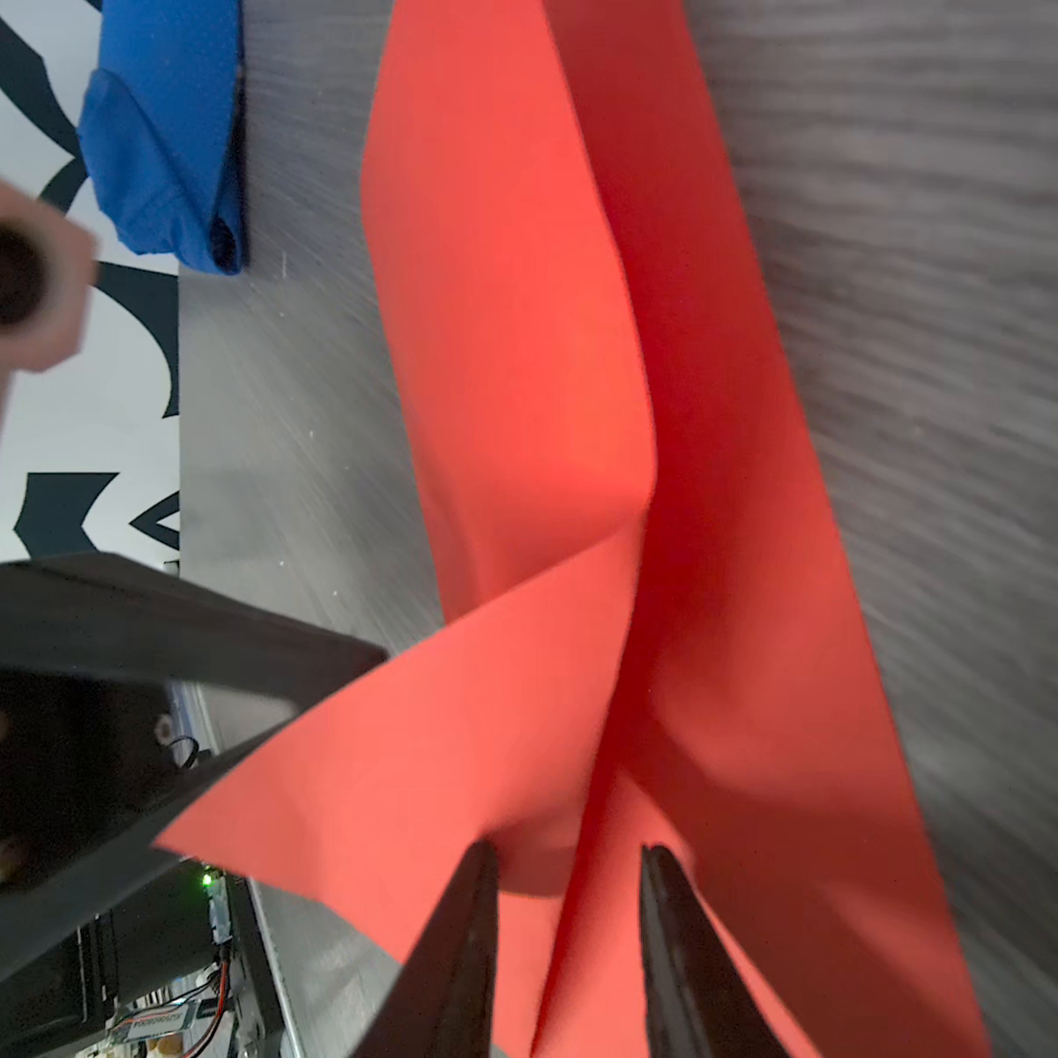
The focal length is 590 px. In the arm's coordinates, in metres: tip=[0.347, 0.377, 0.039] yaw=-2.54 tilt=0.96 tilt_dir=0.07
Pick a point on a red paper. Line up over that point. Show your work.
Red paper: at (584, 736)
Going straight down, the gripper lands at: (582, 865)
Gap right in the picture ≈ 0.003 m
Gap up in the picture ≈ 0.020 m
Picture right, in the arm's axes = (cos(yaw), sin(yaw)) = (cos(-2.54), sin(-2.54)) = (-0.824, -0.566)
Picture up, in the arm's axes = (-sin(yaw), cos(yaw)) = (0.566, -0.824)
Move = gap right × picture right + gap up × picture up = 0.003 × (-0.824, -0.566) + 0.020 × (0.566, -0.824) = (0.009, -0.018) m
Target = tip + move = (0.347, 0.377) + (0.009, -0.018) = (0.356, 0.359) m
Length of the move = √(0.009² + (-0.018)²) = 0.02012 m
Lined up before the move (within 0.02 m)? 0.02012 ≥ 0.02, so no
